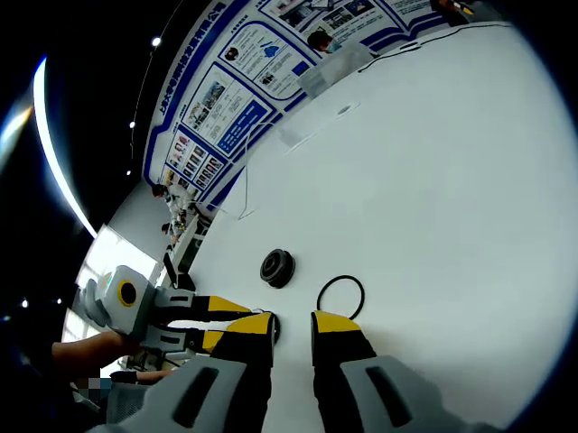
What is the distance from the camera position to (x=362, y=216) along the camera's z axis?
0.576ft

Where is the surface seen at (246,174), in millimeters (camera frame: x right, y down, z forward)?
(-206, -218, 813)

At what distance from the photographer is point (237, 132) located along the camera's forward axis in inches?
93.76

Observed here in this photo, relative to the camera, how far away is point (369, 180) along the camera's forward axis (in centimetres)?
19.6

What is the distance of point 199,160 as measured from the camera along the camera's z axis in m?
2.90

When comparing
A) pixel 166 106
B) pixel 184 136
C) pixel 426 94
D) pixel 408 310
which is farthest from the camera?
pixel 184 136

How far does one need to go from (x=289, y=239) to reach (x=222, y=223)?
455 mm

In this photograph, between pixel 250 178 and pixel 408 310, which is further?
pixel 250 178

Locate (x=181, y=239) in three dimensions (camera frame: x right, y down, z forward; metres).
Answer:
(-1.245, 0.180, 1.892)

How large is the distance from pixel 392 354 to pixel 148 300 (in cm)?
23.1

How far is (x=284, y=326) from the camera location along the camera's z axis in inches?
6.49

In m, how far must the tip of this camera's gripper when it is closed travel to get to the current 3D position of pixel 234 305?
0.09

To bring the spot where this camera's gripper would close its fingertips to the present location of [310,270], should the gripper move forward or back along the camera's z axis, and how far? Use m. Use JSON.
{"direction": "forward", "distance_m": 0.062}

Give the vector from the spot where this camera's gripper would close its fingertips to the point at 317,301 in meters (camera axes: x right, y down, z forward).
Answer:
(0.018, 0.006, 0.030)

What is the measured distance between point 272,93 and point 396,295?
2374 millimetres

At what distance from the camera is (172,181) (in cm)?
347.1

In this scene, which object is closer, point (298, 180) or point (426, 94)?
point (426, 94)

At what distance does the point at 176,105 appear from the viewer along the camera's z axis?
2039mm

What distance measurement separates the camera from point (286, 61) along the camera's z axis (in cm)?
150.2

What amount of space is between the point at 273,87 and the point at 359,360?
7.824 ft

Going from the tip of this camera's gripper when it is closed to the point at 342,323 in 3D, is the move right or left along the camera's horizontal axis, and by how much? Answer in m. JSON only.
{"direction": "right", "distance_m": 0.025}

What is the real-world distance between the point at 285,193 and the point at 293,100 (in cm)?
207.7

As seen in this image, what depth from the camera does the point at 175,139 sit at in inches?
101.41

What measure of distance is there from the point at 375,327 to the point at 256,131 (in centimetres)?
264.5

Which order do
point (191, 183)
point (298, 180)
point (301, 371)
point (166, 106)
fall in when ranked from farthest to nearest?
point (191, 183) > point (166, 106) > point (298, 180) > point (301, 371)

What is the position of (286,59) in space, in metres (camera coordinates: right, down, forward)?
(-0.062, -1.749, 1.482)

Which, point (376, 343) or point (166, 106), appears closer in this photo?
point (376, 343)
